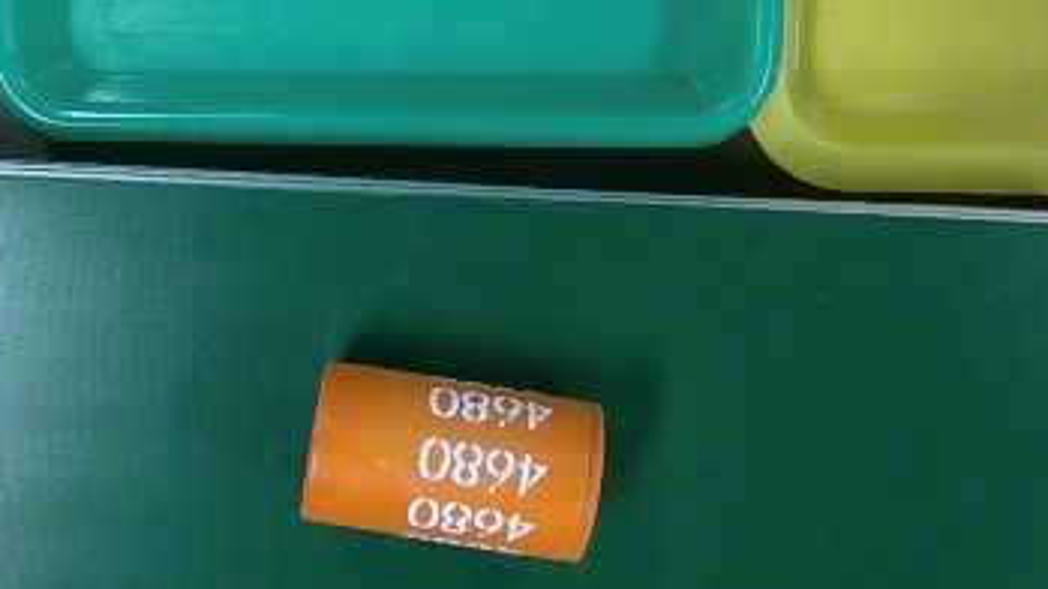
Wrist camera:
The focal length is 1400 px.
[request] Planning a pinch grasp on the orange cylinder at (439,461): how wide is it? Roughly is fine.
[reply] 5 centimeters
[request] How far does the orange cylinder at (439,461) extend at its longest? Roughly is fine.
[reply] 8 centimeters
